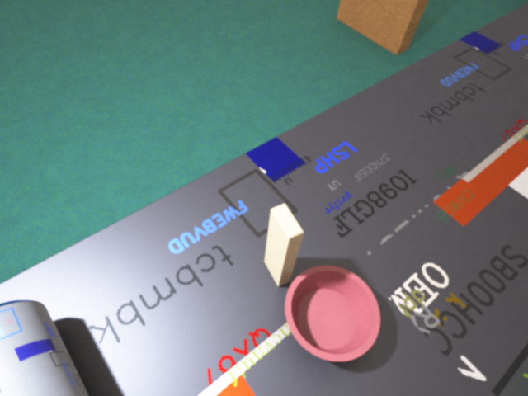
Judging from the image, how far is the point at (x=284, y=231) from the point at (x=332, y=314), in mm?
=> 90
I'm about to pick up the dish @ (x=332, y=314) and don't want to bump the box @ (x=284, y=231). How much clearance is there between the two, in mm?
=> 6
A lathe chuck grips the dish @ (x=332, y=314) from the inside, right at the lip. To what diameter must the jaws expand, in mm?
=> 58
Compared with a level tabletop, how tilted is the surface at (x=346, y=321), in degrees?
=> 0
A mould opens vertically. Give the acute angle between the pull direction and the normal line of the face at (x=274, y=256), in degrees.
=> 90
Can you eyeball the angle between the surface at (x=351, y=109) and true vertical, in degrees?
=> 90
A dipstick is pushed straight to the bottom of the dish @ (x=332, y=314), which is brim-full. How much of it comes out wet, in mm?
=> 19
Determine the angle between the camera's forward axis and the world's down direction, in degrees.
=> 36
